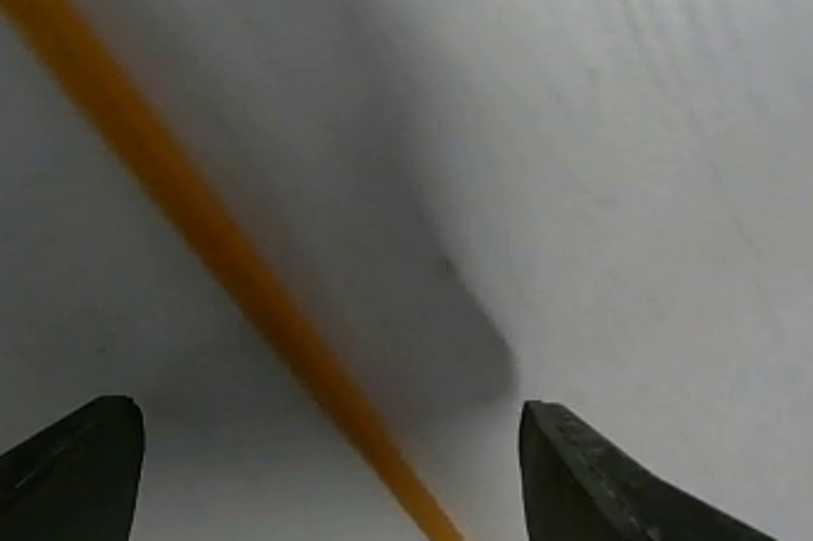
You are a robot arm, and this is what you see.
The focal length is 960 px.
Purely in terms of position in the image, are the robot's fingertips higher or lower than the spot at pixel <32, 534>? higher
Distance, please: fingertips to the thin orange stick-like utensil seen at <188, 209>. 4.0 centimetres
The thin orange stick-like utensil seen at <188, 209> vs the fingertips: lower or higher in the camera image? higher
